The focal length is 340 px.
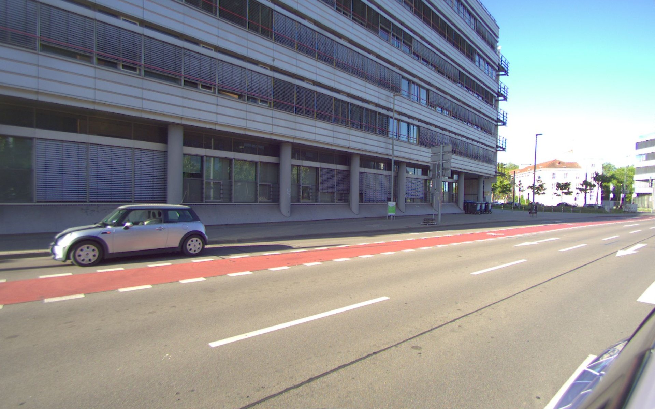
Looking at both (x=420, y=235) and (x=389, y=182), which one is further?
(x=389, y=182)

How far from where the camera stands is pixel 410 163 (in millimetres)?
28959

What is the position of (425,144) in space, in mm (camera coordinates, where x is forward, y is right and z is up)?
(28164, 8554, 4483)

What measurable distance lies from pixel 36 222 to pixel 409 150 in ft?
73.9

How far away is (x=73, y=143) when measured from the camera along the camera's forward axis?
12.3m

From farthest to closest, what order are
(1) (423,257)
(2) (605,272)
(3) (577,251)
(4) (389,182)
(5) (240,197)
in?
(4) (389,182)
(5) (240,197)
(3) (577,251)
(1) (423,257)
(2) (605,272)

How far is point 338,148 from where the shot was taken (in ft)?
68.9

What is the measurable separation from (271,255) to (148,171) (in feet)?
25.8

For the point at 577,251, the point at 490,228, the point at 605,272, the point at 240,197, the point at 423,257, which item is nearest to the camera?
the point at 605,272

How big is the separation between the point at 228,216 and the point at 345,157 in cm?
984

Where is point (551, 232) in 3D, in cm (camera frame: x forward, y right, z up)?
(1714, 1158, -155)

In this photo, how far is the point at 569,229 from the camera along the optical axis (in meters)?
18.9

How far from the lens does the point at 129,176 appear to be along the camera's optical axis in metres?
13.6

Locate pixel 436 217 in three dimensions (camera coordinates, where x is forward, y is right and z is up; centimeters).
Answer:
(2685, 901, -127)

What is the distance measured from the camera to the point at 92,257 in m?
7.87

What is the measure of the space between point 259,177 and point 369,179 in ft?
31.0

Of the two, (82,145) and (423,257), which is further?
(82,145)

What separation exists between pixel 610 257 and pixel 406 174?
17979 mm

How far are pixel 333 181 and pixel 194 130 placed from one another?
369 inches

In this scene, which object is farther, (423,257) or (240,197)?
(240,197)

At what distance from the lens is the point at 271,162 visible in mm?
18884

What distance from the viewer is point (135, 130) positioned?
45.3ft

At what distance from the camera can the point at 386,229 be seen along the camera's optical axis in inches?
721
